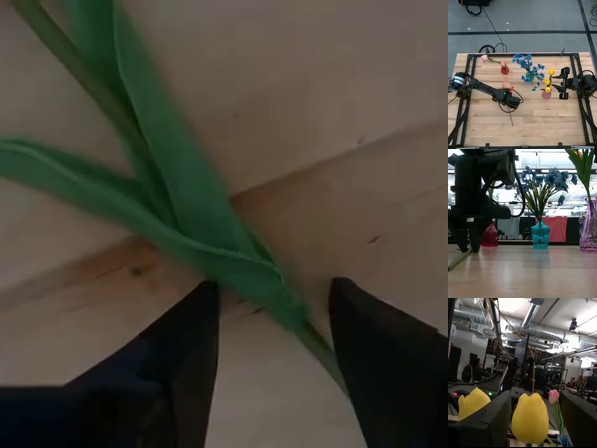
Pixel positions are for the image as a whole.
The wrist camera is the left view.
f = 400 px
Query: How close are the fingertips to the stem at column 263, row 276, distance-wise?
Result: Roughly 1 cm.
